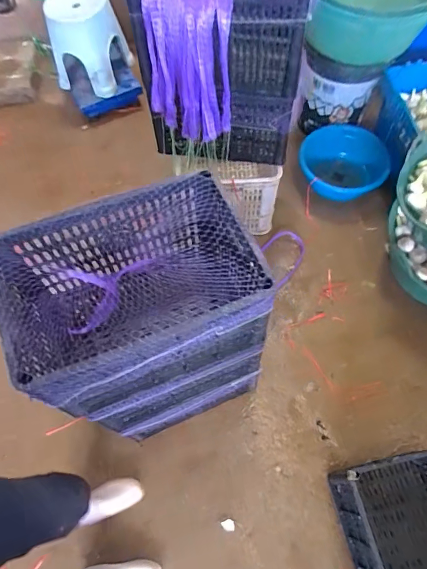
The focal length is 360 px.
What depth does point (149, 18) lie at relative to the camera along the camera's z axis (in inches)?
37.34

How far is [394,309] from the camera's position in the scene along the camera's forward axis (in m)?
1.347

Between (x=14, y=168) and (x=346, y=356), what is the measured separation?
5.563 ft

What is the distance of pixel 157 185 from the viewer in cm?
69.8

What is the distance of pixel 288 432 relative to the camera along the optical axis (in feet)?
3.516

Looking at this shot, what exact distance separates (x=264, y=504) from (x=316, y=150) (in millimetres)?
1412

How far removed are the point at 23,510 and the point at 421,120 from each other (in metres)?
1.719

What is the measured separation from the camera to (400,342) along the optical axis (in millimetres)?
1270

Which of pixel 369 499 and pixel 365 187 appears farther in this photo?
pixel 365 187

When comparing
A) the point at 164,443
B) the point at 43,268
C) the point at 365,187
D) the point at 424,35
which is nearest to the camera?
the point at 43,268

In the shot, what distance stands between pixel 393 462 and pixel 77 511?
29.46 inches

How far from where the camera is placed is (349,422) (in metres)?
1.101

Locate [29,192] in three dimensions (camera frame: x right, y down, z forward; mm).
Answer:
(-861, -396, 1822)

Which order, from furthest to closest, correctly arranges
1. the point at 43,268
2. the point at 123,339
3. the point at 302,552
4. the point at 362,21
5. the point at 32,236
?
the point at 362,21
the point at 302,552
the point at 43,268
the point at 32,236
the point at 123,339

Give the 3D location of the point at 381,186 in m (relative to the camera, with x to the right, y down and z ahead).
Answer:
(0.671, -0.362, 1.480)

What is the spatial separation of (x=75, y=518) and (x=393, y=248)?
125.1 centimetres

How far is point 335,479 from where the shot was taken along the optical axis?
951 millimetres

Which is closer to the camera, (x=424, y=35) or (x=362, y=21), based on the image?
(x=362, y=21)

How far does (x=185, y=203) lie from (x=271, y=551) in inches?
37.78

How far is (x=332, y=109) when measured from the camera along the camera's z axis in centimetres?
162.9

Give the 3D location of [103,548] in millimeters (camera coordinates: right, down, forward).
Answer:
(-319, 776, 928)

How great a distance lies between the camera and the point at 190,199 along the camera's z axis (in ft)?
2.337

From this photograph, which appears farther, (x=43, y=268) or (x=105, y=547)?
(x=105, y=547)
